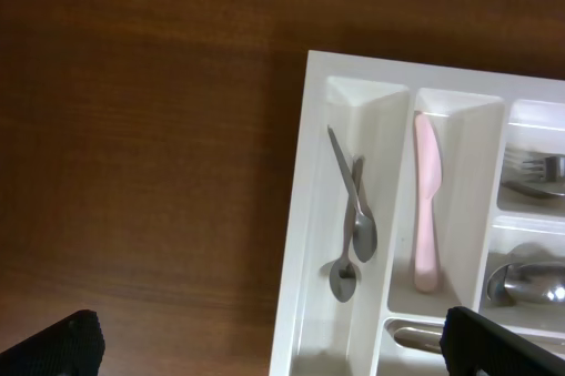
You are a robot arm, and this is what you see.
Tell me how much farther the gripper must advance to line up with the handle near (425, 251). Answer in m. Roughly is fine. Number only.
0.23

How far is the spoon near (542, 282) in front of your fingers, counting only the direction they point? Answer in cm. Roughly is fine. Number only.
21

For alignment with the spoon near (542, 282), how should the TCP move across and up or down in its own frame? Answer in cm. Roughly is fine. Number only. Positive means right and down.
[26, 15]

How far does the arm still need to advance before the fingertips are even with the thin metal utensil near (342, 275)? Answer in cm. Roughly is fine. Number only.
21

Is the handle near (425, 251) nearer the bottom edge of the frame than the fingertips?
no

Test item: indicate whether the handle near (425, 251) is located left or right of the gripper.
right

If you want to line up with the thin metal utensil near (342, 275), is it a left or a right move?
right

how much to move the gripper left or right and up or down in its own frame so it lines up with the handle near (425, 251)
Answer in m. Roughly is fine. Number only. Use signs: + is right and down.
[0.15, 0.13]

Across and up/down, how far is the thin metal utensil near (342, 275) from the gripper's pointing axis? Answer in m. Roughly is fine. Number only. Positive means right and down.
[0.07, 0.15]

